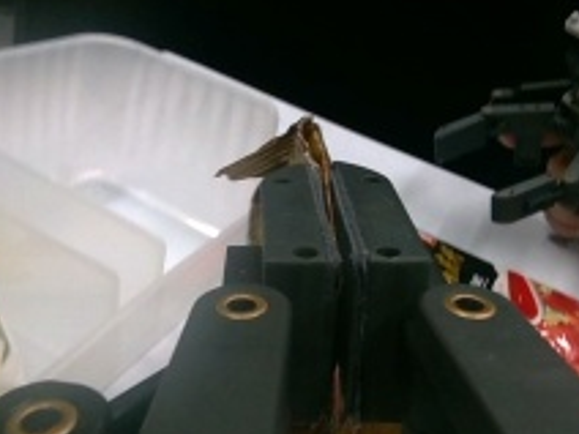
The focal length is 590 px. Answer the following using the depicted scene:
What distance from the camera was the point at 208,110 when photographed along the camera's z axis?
347 mm

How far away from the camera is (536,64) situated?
41.18 inches

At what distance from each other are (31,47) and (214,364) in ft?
1.000

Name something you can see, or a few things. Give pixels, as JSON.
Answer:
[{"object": "clear plastic bin", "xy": [72, 137]}]

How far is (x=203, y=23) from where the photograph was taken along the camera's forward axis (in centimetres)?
136.6

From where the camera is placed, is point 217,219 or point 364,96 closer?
point 217,219

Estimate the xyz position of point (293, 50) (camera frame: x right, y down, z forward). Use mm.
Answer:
(8, -354, 1275)

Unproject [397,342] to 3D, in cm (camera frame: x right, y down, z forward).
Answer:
(1.6, 1.8, 8.5)

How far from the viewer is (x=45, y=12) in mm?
1394

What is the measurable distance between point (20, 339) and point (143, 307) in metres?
0.070

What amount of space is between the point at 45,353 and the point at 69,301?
3.7 cm

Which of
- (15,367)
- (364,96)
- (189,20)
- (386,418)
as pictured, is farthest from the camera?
(189,20)

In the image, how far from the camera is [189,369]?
64 millimetres

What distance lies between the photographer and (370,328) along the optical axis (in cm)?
8.4

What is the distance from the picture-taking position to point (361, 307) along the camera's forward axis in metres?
0.084

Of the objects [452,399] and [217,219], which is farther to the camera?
[217,219]

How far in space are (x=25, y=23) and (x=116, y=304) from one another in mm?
1388

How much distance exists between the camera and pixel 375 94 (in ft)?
3.966
